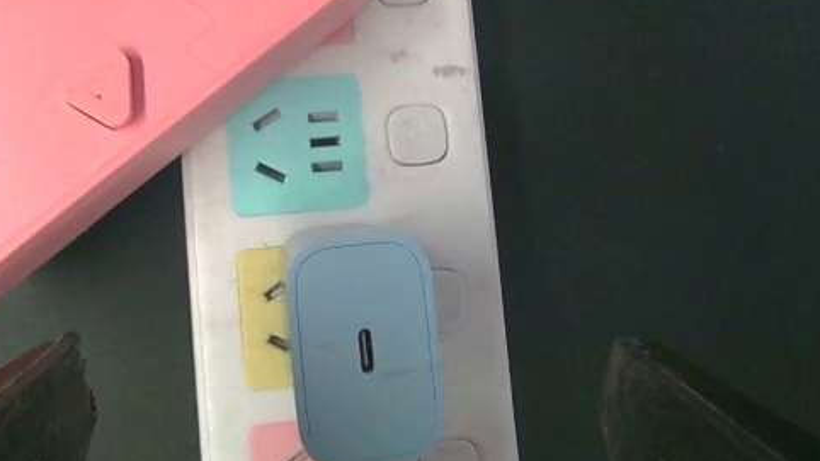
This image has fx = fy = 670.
<question>how far forward must the claw go to be level with the light blue USB charger plug at x=359, y=281
a: 28 millimeters
b: 6 millimeters
c: 13 millimeters
d: 60 millimeters</question>
<answer>a</answer>
